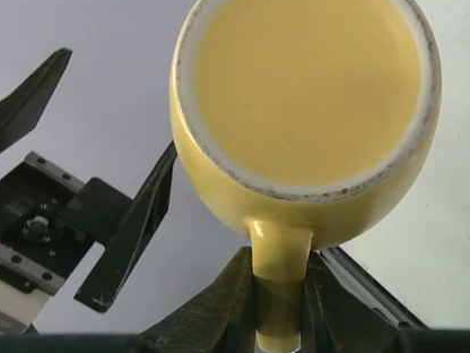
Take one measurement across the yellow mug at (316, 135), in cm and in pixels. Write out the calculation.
Physical size: about 6.1 cm
Edges: (194, 187), (440, 83)
Apparent size = sqrt((440 - 194)^2 + (187 - 83)^2) = 267 px
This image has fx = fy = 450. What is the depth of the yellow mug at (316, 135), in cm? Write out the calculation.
Distance from the camera = focal length * physical size / apparent size = 450 * 6.1 / 267 = 10.3 cm
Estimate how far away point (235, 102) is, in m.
0.10
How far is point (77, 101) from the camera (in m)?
0.62
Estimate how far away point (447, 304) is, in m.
0.54
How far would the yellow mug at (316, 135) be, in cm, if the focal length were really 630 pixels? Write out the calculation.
Distance from the camera = focal length * physical size / apparent size = 630 * 6.1 / 267 = 14.4 cm
